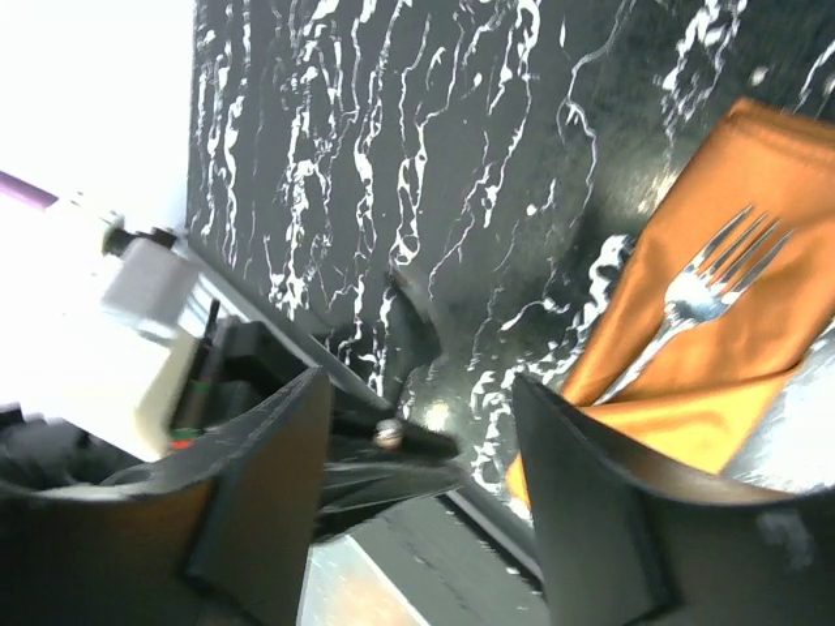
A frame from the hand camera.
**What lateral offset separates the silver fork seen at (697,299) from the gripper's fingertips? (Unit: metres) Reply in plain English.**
The sideways correction needed to align the end effector with the silver fork seen at (697,299) is 0.132 metres right.

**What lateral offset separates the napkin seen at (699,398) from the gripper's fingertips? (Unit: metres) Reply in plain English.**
The sideways correction needed to align the end effector with the napkin seen at (699,398) is 0.135 metres right.

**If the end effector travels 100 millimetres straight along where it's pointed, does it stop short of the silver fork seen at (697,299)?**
no

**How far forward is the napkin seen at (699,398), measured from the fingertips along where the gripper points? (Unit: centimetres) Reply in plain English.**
The along-axis distance from the fingertips to the napkin seen at (699,398) works out to 4.6 centimetres.

